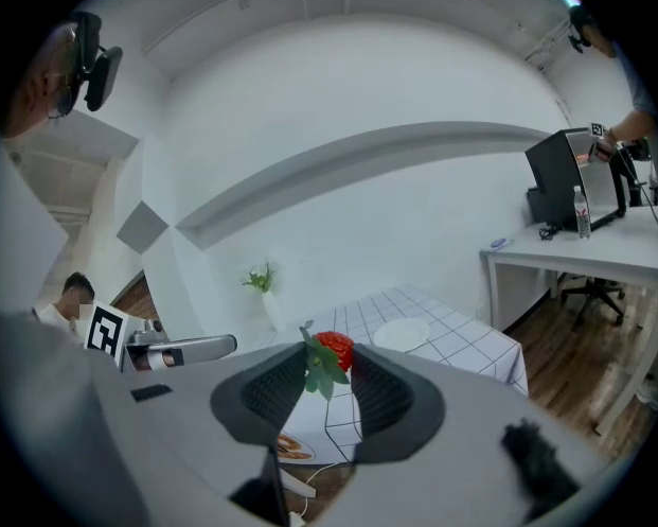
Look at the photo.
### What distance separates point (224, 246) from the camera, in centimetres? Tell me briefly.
80.7 cm or so.

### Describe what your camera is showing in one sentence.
A dark two-fingered gripper is at a red item with green leaves in a white room, with a grid-patterned tablecloth and white plate beyond it, a vase of flowers, and people working nearby.

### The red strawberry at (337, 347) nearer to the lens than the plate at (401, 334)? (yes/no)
Yes

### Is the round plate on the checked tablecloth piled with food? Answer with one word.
No

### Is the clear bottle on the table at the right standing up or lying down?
Standing upright

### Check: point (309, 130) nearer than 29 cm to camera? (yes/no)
No

